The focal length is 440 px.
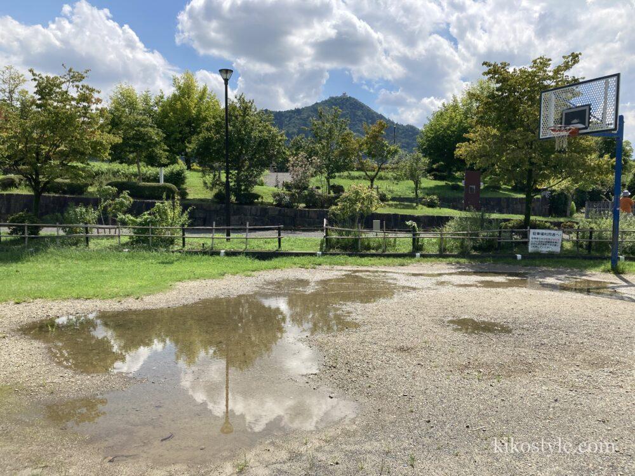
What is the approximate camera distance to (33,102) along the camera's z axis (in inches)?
712

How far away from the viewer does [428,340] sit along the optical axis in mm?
7121

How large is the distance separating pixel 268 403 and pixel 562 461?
118 inches

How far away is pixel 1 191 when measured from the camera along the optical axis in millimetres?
27234

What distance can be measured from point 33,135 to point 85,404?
16255mm

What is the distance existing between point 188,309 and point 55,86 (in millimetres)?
14523

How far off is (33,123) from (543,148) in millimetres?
20159

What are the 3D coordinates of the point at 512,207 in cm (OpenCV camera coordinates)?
(1595, -252, 3584)

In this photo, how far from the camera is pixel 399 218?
26.4 meters

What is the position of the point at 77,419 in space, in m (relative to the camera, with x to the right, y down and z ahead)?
(-2.57, 1.95, 4.69)

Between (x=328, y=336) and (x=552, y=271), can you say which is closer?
(x=328, y=336)

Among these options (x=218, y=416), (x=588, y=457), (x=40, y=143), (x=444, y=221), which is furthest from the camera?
(x=444, y=221)

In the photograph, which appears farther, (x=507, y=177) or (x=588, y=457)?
(x=507, y=177)

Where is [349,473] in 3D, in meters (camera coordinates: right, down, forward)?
(0.28, 2.05, 3.80)

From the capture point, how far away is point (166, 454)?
4078mm

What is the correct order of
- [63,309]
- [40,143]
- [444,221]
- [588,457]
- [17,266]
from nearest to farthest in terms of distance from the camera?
[588,457]
[63,309]
[17,266]
[40,143]
[444,221]

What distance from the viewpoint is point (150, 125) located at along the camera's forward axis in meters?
33.5

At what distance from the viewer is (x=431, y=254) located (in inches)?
657

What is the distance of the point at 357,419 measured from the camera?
4719mm

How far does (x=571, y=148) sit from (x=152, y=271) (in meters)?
16.2

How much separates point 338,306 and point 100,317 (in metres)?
4.78

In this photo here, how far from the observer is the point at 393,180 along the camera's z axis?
40.5 metres

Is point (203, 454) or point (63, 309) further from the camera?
point (63, 309)
